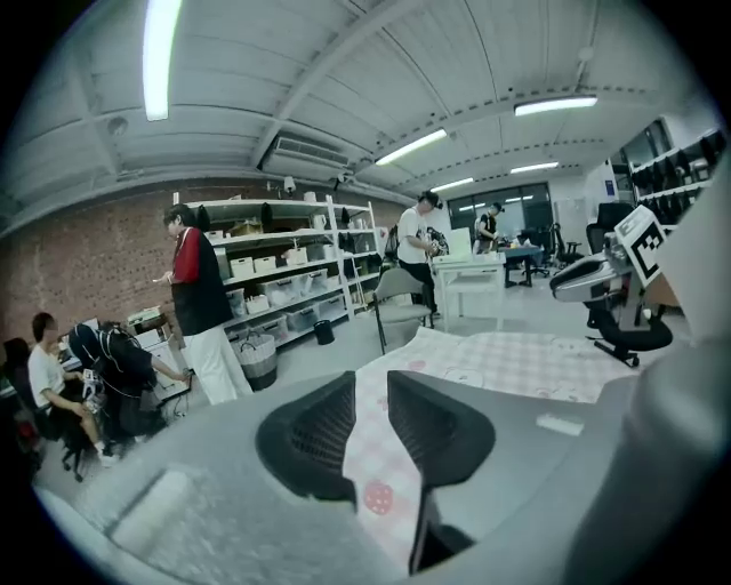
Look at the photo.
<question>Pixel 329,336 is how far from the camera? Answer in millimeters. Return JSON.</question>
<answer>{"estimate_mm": 2102}</answer>
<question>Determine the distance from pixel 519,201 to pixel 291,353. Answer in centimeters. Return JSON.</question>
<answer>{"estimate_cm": 683.6}</answer>
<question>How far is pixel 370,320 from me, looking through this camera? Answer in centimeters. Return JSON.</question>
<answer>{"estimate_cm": 262.3}</answer>
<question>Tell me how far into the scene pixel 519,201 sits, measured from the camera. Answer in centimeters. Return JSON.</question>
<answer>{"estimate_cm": 392.9}</answer>
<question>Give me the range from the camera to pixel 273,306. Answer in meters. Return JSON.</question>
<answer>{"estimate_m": 1.808}</answer>
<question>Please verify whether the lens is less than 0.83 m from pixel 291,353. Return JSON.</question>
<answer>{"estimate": false}</answer>
